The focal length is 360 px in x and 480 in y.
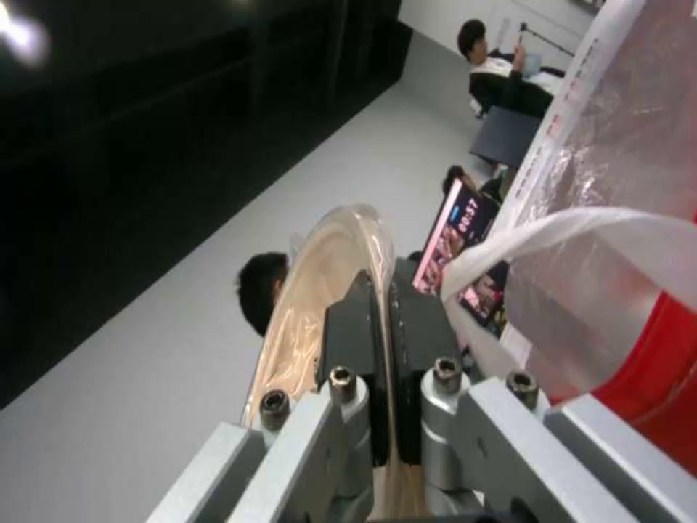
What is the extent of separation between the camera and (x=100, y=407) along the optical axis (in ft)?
8.761

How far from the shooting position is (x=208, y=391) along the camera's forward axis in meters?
2.948

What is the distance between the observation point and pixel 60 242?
3.083 meters

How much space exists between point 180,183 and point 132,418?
198.8cm

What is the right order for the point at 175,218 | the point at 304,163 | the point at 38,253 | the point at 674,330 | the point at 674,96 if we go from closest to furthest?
1. the point at 674,330
2. the point at 674,96
3. the point at 38,253
4. the point at 175,218
5. the point at 304,163

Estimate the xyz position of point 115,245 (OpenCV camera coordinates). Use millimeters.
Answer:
(-2220, -132, 3329)

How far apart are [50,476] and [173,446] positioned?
757 mm

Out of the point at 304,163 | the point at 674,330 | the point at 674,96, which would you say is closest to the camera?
the point at 674,330

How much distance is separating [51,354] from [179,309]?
96.1 centimetres

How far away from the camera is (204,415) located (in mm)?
2840

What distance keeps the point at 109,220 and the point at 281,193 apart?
71.62 inches

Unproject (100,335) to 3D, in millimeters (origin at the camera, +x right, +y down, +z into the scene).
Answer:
(-2095, 453, 2953)

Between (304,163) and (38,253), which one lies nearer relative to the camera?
(38,253)

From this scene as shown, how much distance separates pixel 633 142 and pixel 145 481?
3.025 metres

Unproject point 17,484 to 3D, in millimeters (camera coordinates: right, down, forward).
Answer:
(-2180, 1092, 2303)

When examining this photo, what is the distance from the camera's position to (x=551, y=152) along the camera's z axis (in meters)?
0.421

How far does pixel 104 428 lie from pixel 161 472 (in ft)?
1.657

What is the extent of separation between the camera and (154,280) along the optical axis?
132.84 inches

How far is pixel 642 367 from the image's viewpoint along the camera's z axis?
0.183m

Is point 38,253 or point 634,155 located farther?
point 38,253

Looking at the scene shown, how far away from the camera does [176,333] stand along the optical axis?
3.150 meters

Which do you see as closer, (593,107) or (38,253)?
(593,107)

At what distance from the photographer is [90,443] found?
8.294ft
